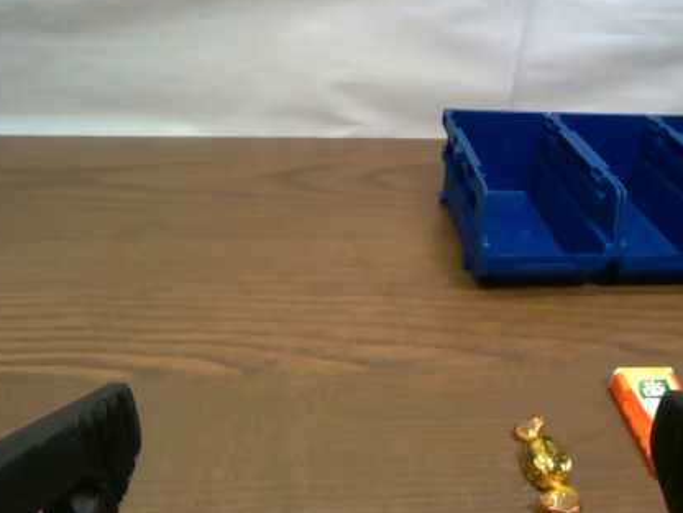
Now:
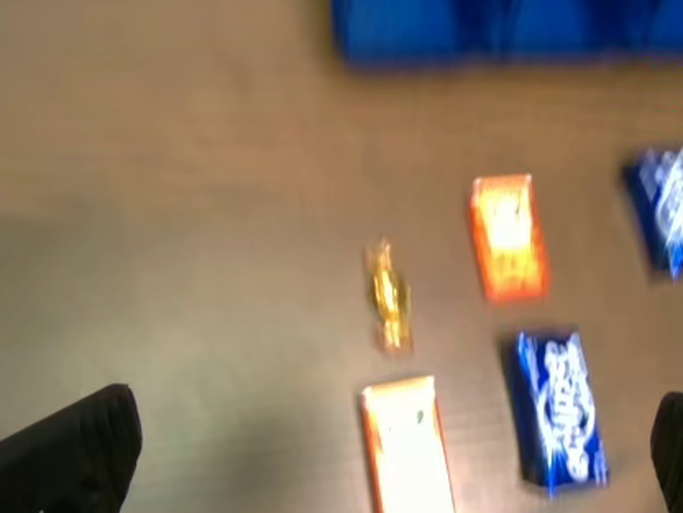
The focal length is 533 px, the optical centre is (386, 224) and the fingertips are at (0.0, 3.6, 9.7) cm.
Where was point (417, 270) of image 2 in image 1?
[572, 451]
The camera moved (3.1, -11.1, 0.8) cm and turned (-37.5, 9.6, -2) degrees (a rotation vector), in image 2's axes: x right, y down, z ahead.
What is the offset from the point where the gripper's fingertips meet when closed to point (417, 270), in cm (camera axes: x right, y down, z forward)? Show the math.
In image 1: (572, 451)
Lens distortion: small
Corrected for the turn = (572, 451) rotated by (37.5, -9.6, 2) degrees = (466, 89)
Shift in y = 89 - 270 = -181 px
Pixels from centre = 89 - 224 = -135 px
Depth = (focal length · move down - pixels from centre · move ahead) / shift = (533 · (-11.1) - (-135) · 0.8) / (-181) = (-5916.3 - (-108)) / (-181) = -5808.3 / (-181) = 32.1 cm
Right of the camera = (x - centre x) · depth / focal length = (417 - 386) · 32.1 / 533 = 1.9 cm
Down from the camera = (y - centre y) · depth / focal length = (270 - 224) · 32.1 / 533 = 2.8 cm
From the fingertips = (right, down, depth) - fingertips = (1.9, 2.8, 32.1) - (0.0, 3.6, 9.7) = (1.9, -0.8, 22.4) cm
Between the fingers? no
